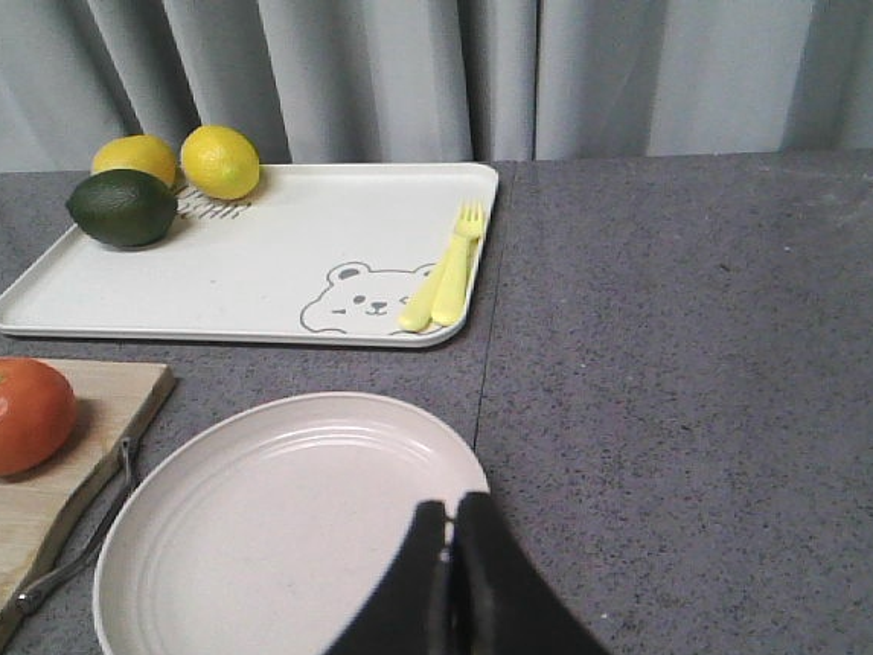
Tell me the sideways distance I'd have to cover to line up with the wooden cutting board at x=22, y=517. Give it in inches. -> 9.5 inches left
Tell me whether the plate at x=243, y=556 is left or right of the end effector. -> left
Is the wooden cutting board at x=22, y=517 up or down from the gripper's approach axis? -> down
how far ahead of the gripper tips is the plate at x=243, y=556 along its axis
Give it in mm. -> 237 millimeters
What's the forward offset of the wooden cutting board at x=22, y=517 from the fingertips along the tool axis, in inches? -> 10.2 inches
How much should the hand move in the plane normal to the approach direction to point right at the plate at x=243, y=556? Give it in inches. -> 4.5 inches left, 6.8 inches down
